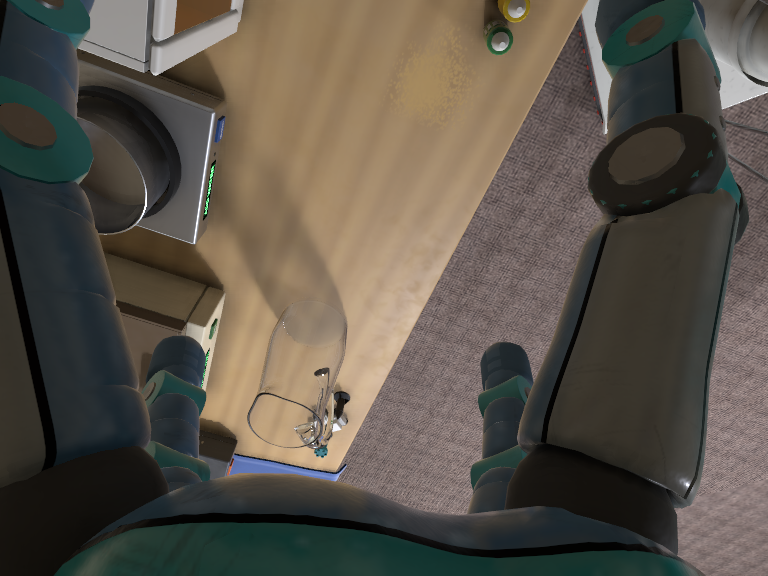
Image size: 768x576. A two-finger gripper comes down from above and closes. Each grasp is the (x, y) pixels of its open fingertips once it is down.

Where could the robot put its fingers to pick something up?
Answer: [[478, 53], [518, 23]]

